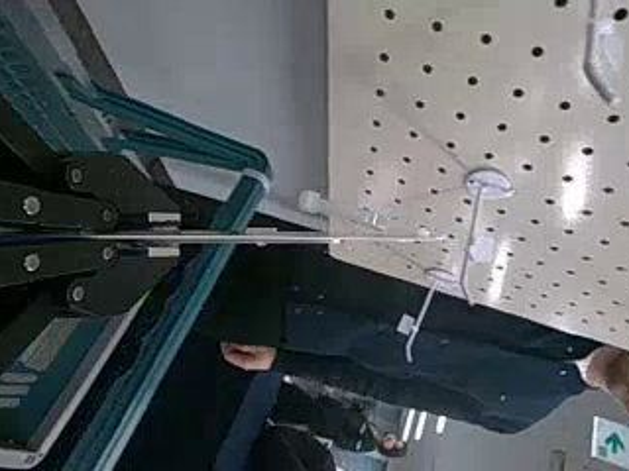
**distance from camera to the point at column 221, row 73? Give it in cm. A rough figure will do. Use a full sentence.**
In camera coordinates, the point at column 221, row 73 has a depth of 40 cm.

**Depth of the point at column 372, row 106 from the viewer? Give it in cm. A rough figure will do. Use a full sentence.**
In camera coordinates, the point at column 372, row 106 has a depth of 31 cm.

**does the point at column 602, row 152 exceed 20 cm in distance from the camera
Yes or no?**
yes

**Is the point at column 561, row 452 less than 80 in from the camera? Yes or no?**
no

